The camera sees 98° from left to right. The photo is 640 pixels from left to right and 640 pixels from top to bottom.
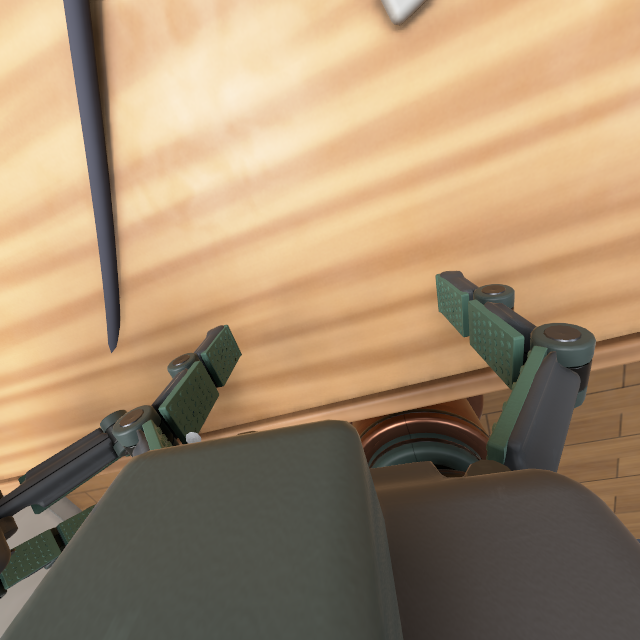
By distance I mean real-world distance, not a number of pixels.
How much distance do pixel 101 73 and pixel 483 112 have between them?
242mm

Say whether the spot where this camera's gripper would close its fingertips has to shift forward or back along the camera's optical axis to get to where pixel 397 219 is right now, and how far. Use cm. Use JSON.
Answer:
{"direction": "forward", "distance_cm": 2.8}

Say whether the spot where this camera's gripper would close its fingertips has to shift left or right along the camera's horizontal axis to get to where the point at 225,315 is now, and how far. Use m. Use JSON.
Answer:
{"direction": "left", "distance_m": 0.091}

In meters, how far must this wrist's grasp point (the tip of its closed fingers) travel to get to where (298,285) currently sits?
0.069

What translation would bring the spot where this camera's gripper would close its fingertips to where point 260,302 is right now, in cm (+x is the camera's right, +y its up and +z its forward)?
(-5.8, 1.5, 6.7)

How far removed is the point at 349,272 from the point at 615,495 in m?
2.022

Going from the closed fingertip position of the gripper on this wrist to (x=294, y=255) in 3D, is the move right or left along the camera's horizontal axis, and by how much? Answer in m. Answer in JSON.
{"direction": "left", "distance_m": 0.027}

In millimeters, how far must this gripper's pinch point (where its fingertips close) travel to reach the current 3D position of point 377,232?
81

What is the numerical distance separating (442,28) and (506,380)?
19.2cm

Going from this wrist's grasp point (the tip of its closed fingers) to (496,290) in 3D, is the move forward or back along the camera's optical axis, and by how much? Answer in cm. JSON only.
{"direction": "back", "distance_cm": 4.9}

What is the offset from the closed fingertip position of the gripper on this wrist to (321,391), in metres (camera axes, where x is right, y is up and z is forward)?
(-0.005, -0.071, 0.105)

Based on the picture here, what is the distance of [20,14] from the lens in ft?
0.555

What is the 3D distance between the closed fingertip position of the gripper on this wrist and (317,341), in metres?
0.082

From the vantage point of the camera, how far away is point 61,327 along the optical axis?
0.891 ft

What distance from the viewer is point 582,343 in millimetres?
83

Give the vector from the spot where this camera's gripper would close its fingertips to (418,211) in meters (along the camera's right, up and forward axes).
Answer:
(0.063, 0.077, 0.025)

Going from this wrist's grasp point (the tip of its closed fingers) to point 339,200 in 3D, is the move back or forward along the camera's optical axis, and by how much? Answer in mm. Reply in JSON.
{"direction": "forward", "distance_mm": 26}

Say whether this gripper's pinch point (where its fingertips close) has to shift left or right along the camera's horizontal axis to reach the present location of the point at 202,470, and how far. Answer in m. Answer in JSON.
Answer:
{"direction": "left", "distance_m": 0.020}

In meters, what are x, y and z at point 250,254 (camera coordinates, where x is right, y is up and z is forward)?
(-0.056, 0.052, 0.222)

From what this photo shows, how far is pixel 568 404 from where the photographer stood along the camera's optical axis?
0.254 ft
